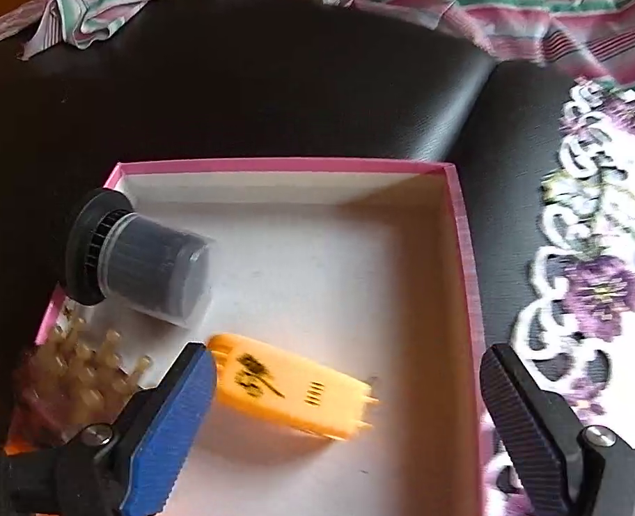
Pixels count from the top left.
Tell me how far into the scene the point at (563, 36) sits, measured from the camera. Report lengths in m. About 0.410 m from the camera.
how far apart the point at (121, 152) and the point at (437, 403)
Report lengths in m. Approximately 0.269 m.
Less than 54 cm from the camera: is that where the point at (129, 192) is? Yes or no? Yes.
